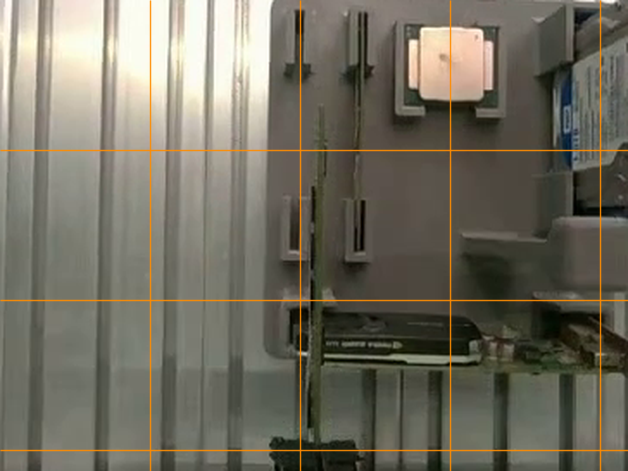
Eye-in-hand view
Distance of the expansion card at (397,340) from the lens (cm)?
approx. 33.2cm
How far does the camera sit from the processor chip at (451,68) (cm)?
approx. 39.2cm
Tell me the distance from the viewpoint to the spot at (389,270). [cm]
approx. 40.3cm
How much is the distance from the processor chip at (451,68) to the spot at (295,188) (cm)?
approx. 11.3cm
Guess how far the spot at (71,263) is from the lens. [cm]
approx. 40.0cm
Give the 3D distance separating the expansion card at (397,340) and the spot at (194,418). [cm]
approx. 14.5cm
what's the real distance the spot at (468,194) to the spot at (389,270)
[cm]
approx. 6.5cm
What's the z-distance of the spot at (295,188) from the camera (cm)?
approx. 39.9cm
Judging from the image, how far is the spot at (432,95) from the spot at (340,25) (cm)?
approx. 7.0cm
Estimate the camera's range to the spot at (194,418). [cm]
approx. 40.5cm
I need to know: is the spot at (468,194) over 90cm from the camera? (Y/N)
N
